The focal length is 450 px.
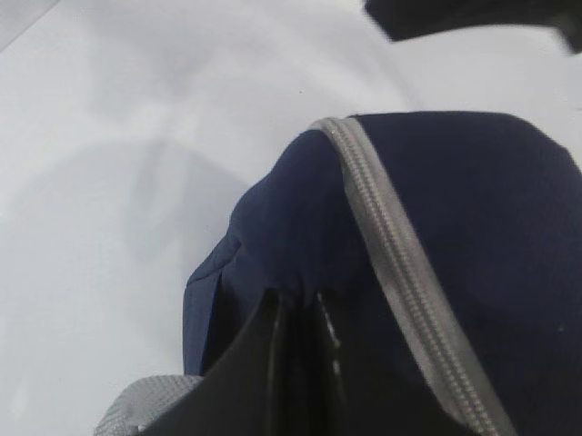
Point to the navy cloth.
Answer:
(474, 199)

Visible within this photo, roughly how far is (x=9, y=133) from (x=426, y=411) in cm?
38.7

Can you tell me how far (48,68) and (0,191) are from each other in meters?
0.110

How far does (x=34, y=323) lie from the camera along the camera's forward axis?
0.313m

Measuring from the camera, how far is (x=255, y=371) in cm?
7.9

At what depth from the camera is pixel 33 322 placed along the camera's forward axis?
0.314m

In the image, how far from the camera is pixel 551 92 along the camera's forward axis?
1.286ft

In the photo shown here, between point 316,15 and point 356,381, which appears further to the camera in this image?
point 316,15

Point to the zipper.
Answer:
(392, 253)

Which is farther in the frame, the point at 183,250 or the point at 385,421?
the point at 183,250

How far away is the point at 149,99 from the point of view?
0.372 m

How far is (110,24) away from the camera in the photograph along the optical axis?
392mm

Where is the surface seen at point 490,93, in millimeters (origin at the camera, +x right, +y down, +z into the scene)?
(173, -96, 392)

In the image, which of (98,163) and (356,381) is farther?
(98,163)

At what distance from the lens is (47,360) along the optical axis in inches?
12.08

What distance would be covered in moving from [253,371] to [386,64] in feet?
1.198

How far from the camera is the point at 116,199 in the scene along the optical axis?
1.122 feet

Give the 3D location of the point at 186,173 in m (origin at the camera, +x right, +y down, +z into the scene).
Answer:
(-0.082, -0.023, 0.353)

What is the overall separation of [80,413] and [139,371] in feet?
0.144
